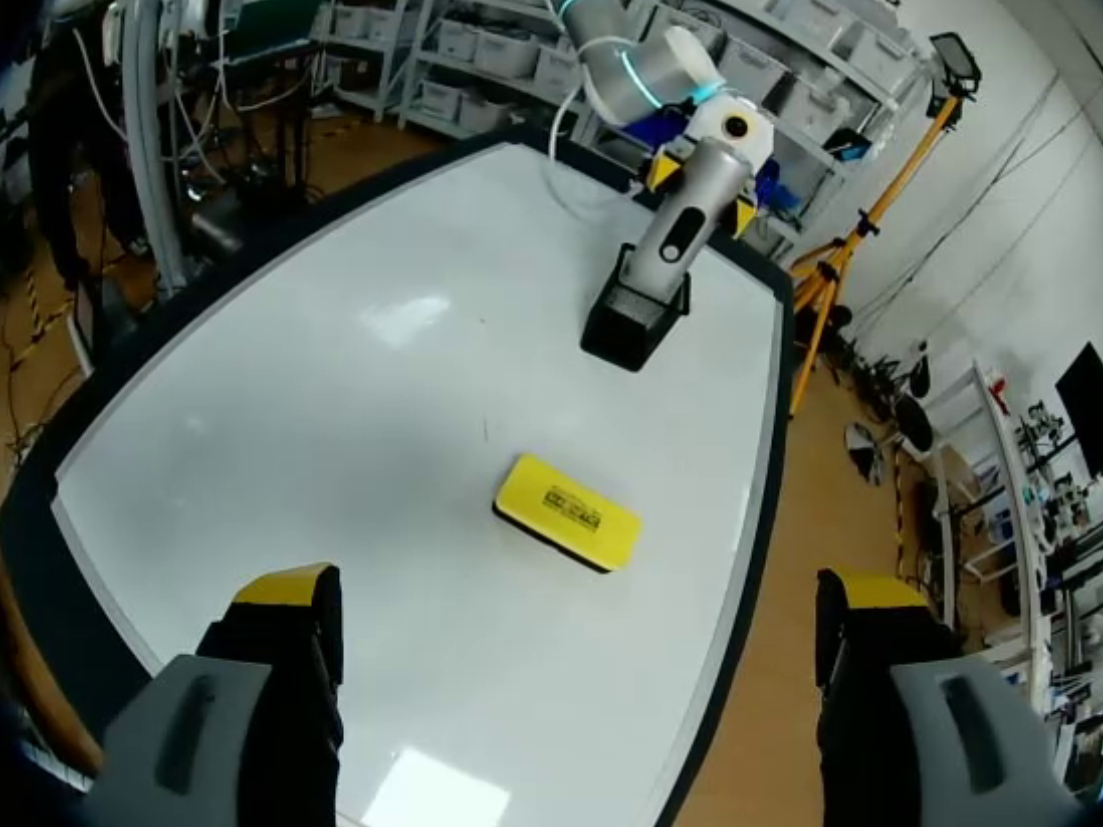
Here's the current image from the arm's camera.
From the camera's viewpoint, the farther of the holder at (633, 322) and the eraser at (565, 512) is the holder.
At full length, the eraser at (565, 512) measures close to 11.1 centimetres.
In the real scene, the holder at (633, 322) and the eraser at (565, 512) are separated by 19.5 centimetres, point to point.
